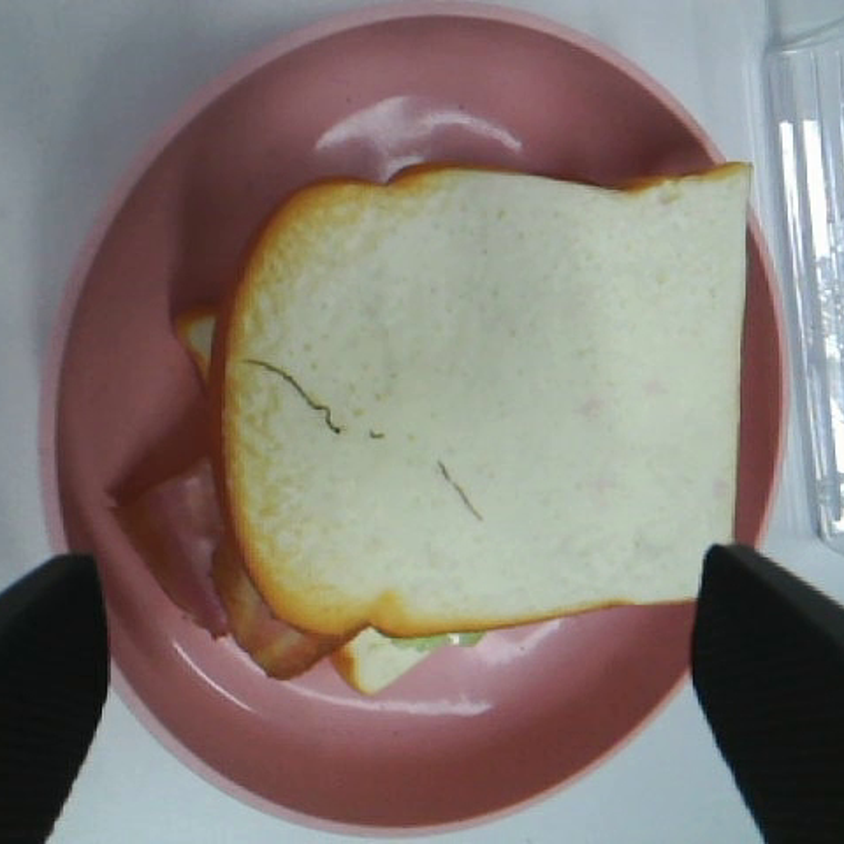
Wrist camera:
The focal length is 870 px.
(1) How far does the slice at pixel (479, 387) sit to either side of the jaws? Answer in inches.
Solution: Right by 0.7 in
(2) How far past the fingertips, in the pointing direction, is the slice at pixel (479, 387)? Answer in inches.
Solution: 3.0 in
